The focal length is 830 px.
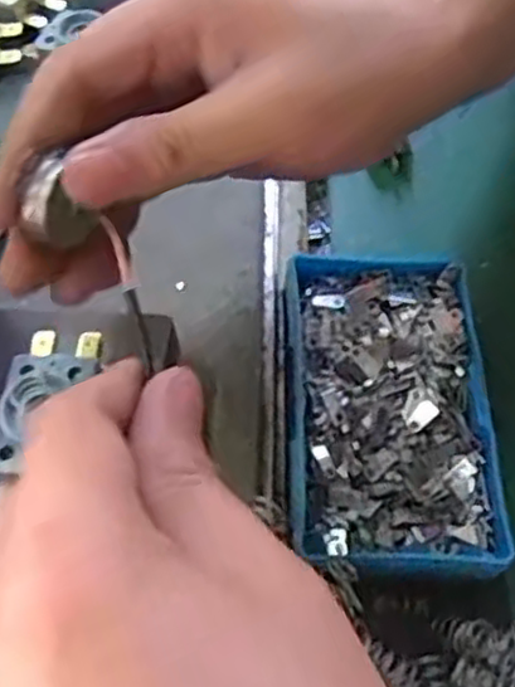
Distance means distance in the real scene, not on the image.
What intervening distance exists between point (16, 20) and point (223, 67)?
0.190 meters

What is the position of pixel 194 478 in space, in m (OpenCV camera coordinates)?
(-0.013, 0.026, 0.176)

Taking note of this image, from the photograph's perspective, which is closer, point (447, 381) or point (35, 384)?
point (35, 384)

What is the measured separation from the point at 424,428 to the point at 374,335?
0.129ft

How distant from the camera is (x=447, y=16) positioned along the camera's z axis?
23.7 cm

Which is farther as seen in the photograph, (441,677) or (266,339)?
(266,339)

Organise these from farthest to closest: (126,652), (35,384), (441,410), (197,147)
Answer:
1. (441,410)
2. (35,384)
3. (197,147)
4. (126,652)

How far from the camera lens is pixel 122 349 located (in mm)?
284

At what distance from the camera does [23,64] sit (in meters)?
0.360

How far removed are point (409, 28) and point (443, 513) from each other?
16.5cm

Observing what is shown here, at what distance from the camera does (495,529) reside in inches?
11.41

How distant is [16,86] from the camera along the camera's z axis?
362 mm

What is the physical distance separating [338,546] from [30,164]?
15.9 centimetres

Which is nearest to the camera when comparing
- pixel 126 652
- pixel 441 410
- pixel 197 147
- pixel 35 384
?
pixel 126 652

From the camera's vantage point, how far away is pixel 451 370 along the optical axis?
314 millimetres

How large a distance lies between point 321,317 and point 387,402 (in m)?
0.040

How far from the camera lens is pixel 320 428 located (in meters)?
0.310

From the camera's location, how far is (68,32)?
353 mm

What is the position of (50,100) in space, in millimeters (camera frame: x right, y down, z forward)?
(-52, -61, 204)

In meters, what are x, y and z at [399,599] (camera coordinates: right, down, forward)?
(0.048, 0.084, 0.297)

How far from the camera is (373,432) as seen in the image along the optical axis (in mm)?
312

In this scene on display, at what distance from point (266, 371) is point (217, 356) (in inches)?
0.74
